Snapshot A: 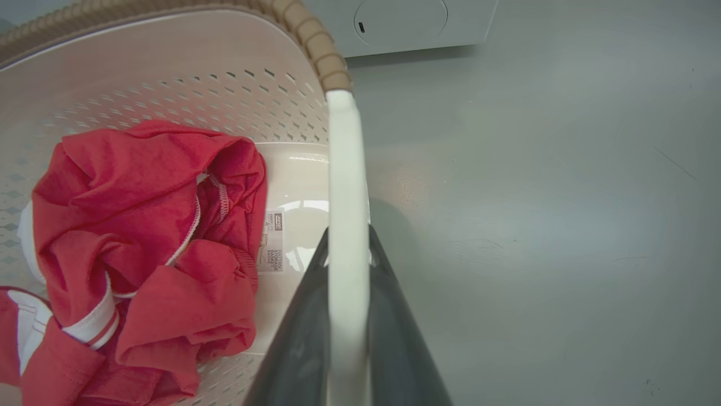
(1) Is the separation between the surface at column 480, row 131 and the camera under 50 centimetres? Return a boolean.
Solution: True
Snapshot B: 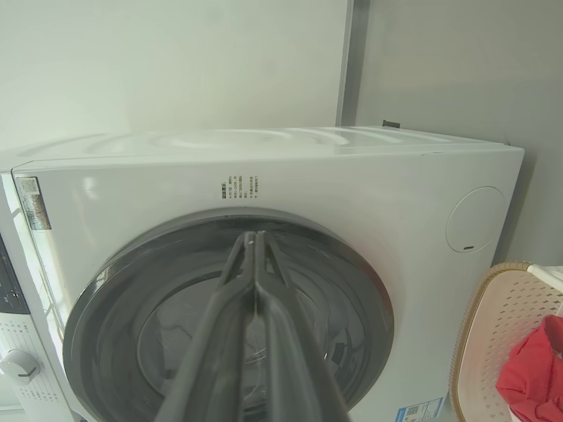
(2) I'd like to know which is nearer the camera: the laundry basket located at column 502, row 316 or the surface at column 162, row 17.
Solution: The laundry basket located at column 502, row 316
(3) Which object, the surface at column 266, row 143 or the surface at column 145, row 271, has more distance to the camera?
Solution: The surface at column 266, row 143
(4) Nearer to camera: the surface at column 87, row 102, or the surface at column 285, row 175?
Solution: The surface at column 285, row 175
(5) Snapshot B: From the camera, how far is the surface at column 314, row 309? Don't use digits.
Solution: Forty-three centimetres
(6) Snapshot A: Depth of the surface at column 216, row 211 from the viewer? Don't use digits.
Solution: Twenty-two centimetres
